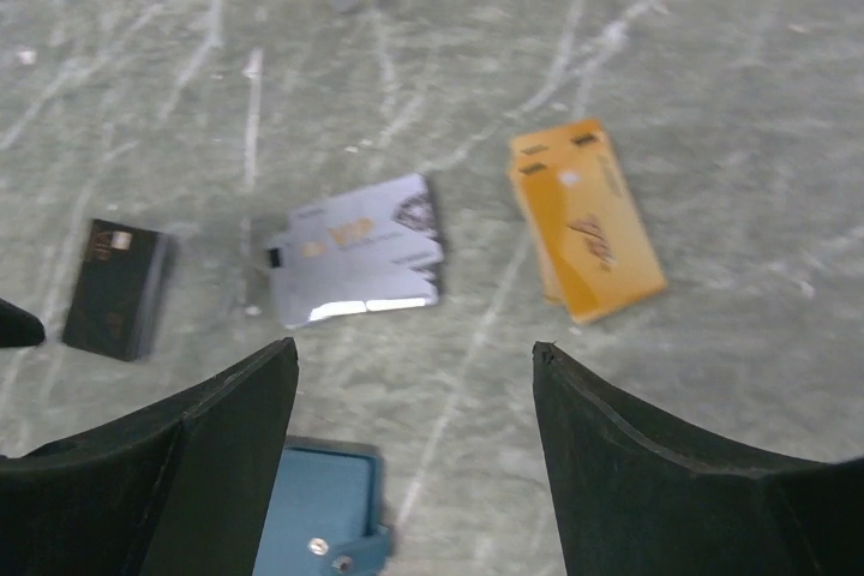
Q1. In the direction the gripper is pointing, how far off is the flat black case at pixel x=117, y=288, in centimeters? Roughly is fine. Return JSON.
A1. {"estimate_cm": 13}

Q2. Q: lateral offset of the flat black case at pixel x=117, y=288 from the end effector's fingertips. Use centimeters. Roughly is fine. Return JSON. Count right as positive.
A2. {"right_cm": -20}

